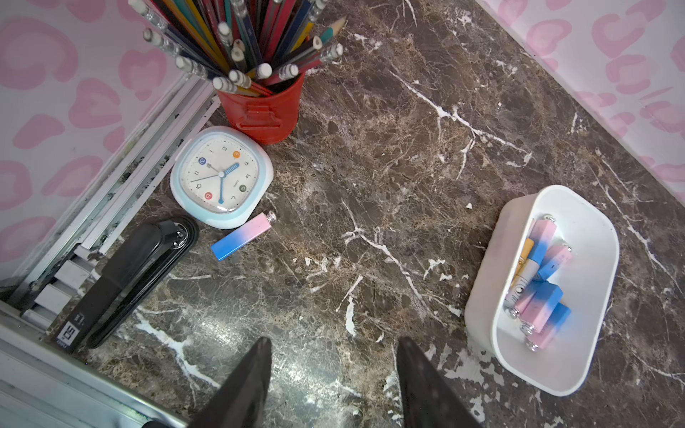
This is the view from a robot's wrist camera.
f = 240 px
(1) Splitting the image with a vertical line between the pink-to-blue lipstick tube and the black stapler, is the pink-to-blue lipstick tube in the right or left part?
Solution: Right
(2) If I flick the black stapler sideways toward whichever left-or-right border of the image is closest, does it go left or right?
Solution: Left
(3) Imagine wiping the image blank with a sideways stroke beginning at the left border. Does the white square clock vanish ahead of the centre point?
Solution: Yes
(4) Turn this picture through a full turn: is the white square clock then on the left or right of it?
Solution: Left
